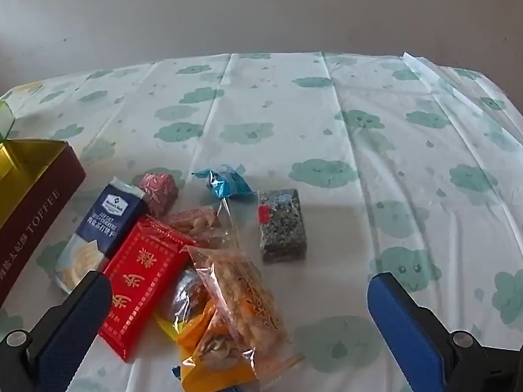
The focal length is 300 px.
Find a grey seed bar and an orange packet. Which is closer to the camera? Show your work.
Grey seed bar: pixel (282, 226), depth ≈ 23.6 cm
Orange packet: pixel (208, 364), depth ≈ 15.7 cm
Comparison: 15.7 < 23.6
Answer: orange packet
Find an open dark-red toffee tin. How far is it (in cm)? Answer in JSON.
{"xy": [26, 231], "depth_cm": 26.2}
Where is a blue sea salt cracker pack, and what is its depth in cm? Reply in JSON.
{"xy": [105, 233], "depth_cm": 24.5}
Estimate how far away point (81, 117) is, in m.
0.474
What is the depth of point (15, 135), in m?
0.481
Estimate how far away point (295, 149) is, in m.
0.344
